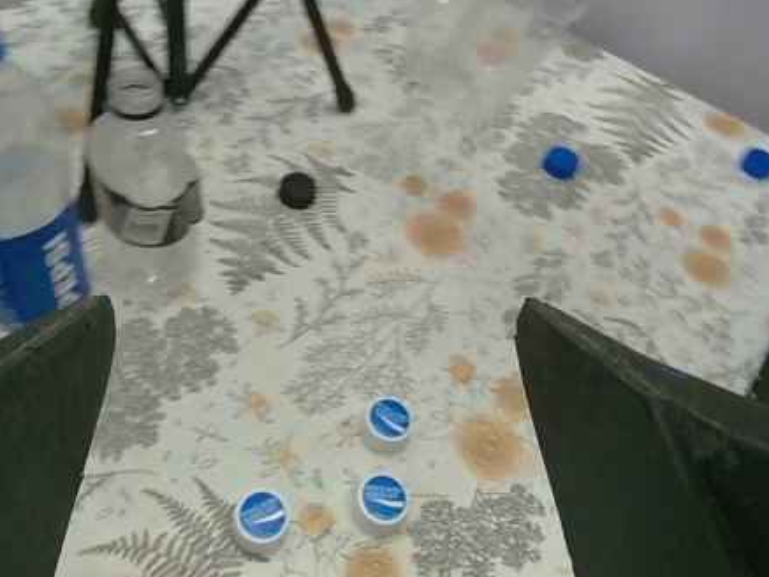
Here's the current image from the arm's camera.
To make the white bottle cap seen at (x=259, y=528) as far from the camera as the black cap seen at (x=298, y=189), which way would the white bottle cap seen at (x=259, y=528) need to move, toward the camera or away from the camera?

Away from the camera

If you ran a tape measure from the lens to each object, which of the white bottle cap seen at (x=259, y=528) or the black cap seen at (x=298, y=189) would give the smaller reading?

The white bottle cap

Turn this picture through a full turn: is the white bottle cap seen at (x=259, y=528) then on the left or right of it?

Left

